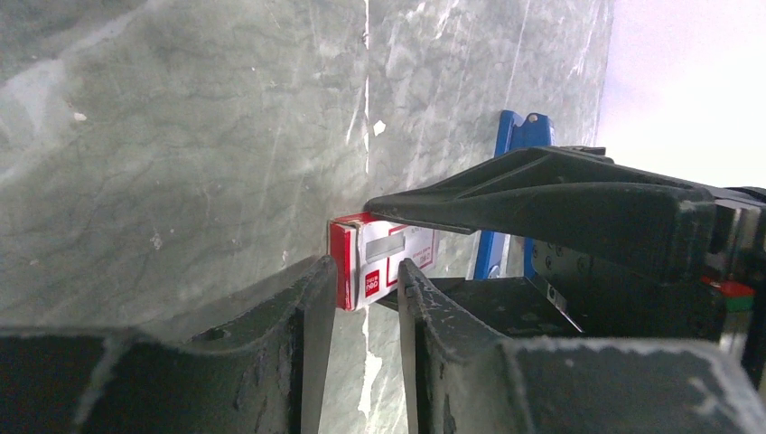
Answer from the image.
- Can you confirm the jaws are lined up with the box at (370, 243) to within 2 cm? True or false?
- True
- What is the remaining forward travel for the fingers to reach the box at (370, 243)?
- 1.6 cm
